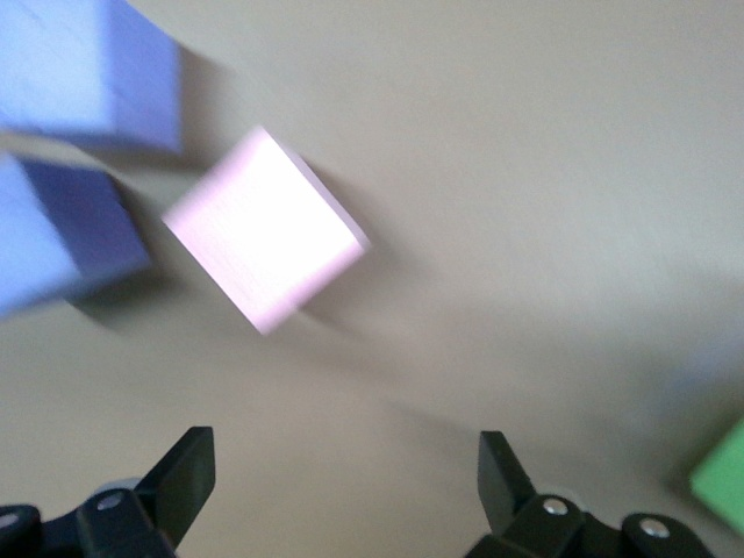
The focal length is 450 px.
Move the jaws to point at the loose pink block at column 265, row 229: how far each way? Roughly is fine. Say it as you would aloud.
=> thirty-six millimetres left and eighty-three millimetres up
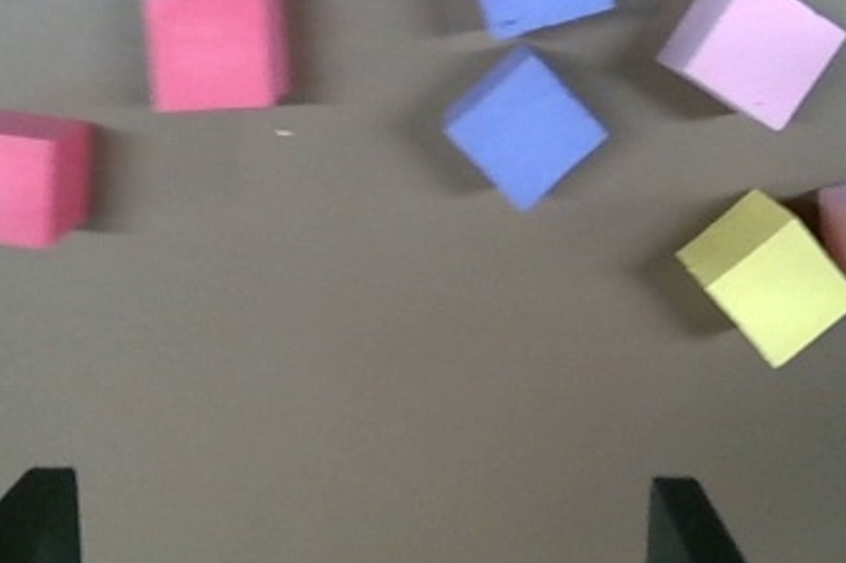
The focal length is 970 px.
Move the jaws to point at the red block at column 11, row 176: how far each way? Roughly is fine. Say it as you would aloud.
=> two hundred six millimetres left and twenty-four millimetres up
